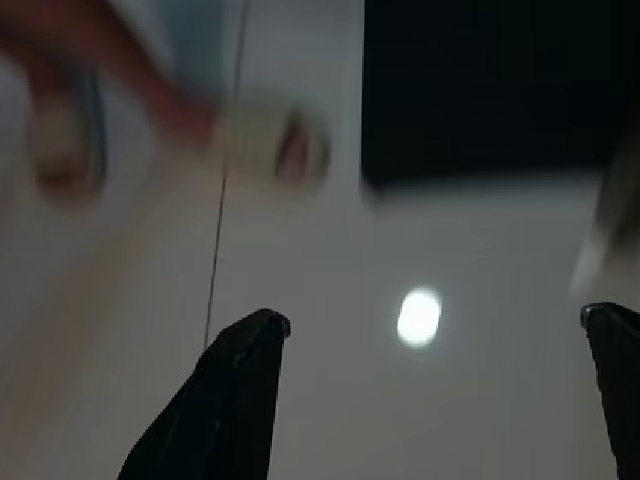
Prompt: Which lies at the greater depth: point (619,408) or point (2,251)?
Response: point (2,251)

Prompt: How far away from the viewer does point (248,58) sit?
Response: 84.3 centimetres

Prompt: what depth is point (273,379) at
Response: 10.6 centimetres

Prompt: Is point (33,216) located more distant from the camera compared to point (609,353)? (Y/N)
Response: Y

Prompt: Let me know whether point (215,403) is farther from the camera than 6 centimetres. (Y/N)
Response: Y

